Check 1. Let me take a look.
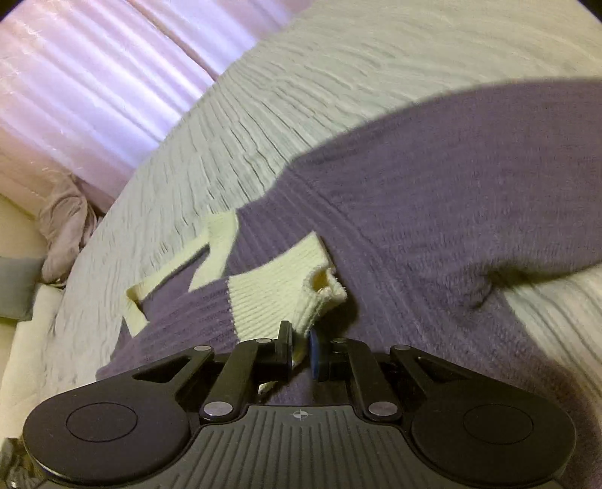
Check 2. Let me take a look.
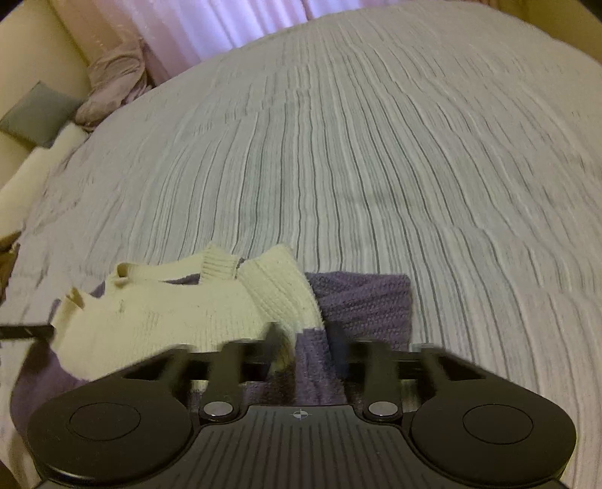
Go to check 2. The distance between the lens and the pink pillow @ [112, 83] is 897 millimeters.
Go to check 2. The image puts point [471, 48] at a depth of 335 millimeters.
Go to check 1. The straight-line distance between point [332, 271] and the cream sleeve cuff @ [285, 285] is 32 millimeters.
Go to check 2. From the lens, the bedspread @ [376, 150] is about 259 millimeters away.
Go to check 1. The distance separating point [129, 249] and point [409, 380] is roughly 527 millimeters.
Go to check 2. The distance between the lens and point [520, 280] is 150 millimeters.
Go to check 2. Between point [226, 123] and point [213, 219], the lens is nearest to point [213, 219].
